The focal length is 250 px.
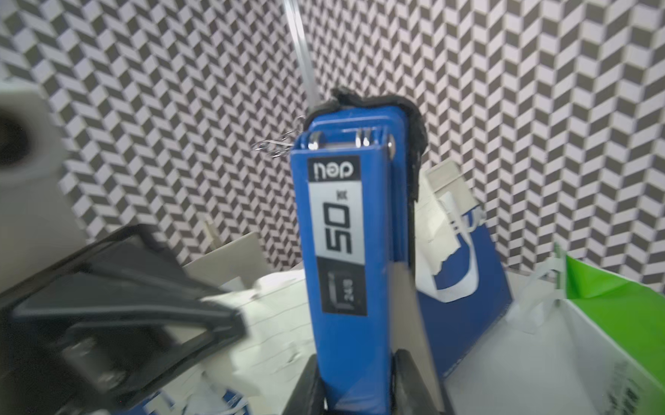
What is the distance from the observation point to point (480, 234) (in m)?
0.413

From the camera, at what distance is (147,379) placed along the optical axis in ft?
0.382

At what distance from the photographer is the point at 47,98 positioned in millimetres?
461

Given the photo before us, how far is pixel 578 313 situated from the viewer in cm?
26.9

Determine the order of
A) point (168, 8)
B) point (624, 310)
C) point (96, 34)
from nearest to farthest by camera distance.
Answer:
1. point (624, 310)
2. point (96, 34)
3. point (168, 8)

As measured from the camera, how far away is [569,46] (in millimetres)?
361

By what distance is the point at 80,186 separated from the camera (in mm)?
493

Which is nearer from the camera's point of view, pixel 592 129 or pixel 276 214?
pixel 592 129

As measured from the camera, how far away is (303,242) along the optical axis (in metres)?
0.062

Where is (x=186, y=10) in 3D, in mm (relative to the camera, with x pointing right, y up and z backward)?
(-314, 396, -571)

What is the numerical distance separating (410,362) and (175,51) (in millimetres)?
706

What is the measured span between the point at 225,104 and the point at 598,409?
824mm

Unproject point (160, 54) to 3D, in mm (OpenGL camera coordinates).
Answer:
(-357, 297, -549)

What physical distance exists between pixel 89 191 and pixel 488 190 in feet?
2.584

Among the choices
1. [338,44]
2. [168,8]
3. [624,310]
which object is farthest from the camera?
[338,44]

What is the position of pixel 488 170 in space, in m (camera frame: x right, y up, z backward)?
(0.310, 0.068, -0.495)

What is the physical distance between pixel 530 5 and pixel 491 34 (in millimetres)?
55

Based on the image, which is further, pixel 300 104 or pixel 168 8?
pixel 300 104

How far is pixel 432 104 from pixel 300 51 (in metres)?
0.419

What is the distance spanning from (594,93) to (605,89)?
0.036 ft

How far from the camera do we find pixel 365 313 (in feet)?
0.202

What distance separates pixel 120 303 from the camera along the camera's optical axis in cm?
10.3

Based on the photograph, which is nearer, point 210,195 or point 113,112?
point 113,112
